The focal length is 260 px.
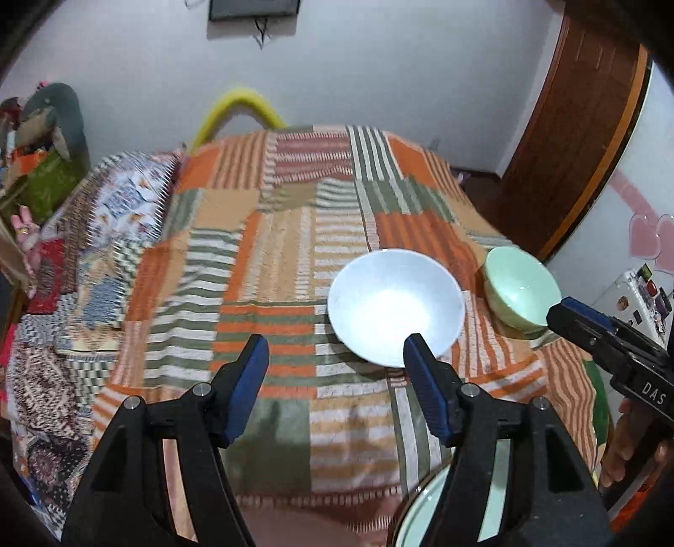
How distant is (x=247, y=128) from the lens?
1.148 meters

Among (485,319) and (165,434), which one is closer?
(165,434)

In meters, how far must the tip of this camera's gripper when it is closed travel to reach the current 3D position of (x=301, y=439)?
0.153

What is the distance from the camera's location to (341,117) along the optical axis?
4.173 feet

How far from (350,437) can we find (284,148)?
0.590 metres

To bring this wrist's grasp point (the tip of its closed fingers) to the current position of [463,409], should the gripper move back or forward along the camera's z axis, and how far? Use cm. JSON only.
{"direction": "back", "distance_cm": 6.6}

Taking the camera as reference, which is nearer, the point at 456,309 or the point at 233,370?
the point at 233,370

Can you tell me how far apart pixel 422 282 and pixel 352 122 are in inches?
53.06

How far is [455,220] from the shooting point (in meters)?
0.472

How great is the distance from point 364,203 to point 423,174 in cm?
21.7

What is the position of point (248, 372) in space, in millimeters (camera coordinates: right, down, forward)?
(-35, 39, 91)

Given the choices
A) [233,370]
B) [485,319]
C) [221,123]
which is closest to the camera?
[233,370]

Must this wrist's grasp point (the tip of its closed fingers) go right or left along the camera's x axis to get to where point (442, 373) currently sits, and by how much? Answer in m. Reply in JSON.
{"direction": "right", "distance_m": 0.036}

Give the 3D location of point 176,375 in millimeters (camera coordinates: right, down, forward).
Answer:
(-179, 115, 230)

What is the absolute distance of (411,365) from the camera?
0.315 feet

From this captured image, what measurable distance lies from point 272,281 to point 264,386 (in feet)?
0.450

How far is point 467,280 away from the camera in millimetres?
320

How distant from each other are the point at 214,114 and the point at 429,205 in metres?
1.161

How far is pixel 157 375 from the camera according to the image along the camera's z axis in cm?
24.2

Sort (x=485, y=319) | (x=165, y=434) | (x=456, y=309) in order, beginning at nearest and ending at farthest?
1. (x=165, y=434)
2. (x=456, y=309)
3. (x=485, y=319)

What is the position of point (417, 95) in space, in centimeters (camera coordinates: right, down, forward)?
(48.0, -107.3, 125.6)

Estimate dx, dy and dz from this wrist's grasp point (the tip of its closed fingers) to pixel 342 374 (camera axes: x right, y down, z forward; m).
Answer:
(0.005, 0.073, 0.127)

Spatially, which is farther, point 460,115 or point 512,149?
point 512,149

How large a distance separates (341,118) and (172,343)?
1.418 m

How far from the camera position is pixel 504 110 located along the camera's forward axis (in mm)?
1437

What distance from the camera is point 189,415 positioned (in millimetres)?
60

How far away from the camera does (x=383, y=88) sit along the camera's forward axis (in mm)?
1176
